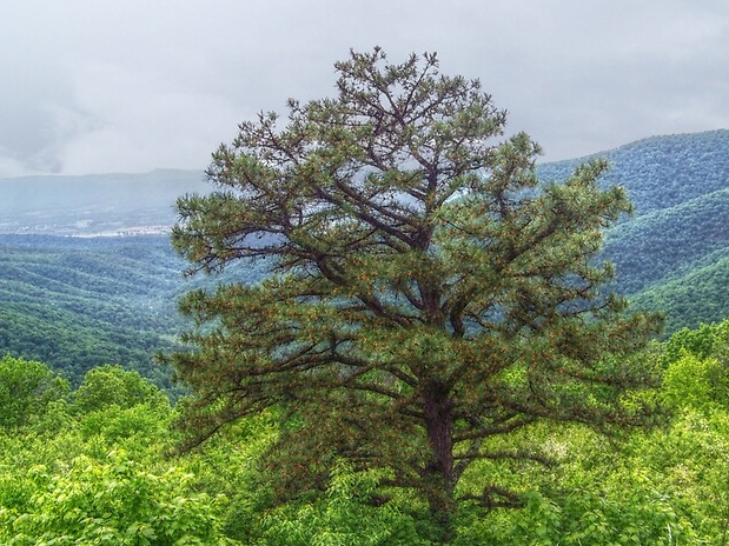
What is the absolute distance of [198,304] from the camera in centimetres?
1222

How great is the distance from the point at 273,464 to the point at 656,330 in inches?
294

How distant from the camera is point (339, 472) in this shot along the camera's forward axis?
994 centimetres

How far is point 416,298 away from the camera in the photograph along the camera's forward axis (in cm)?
1376

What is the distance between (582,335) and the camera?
11.6 meters

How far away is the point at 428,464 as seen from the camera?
42.0 feet

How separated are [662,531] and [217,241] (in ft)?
28.4

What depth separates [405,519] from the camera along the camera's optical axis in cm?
989

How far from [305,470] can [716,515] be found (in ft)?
40.3

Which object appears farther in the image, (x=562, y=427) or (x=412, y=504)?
(x=562, y=427)

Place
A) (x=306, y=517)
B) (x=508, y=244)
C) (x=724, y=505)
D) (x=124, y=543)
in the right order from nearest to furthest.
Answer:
1. (x=124, y=543)
2. (x=306, y=517)
3. (x=508, y=244)
4. (x=724, y=505)

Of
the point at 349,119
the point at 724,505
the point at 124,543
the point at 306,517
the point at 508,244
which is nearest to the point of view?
the point at 124,543

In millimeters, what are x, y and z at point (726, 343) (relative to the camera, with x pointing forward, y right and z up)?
(43109, 24670, -4750)

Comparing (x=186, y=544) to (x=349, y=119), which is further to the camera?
(x=349, y=119)

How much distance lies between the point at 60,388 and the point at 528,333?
39715 mm

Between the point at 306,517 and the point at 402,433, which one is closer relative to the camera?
the point at 306,517

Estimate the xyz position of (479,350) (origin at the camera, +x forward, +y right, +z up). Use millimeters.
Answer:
(11182, 2002, -1334)

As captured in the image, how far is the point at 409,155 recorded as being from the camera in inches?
547

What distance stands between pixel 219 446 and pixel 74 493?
57.6ft

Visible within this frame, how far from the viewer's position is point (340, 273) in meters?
13.1

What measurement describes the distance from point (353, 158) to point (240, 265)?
327 centimetres

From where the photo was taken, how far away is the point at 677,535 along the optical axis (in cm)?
770

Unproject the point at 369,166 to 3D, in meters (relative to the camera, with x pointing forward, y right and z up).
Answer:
(13.92, 0.11, 2.24)
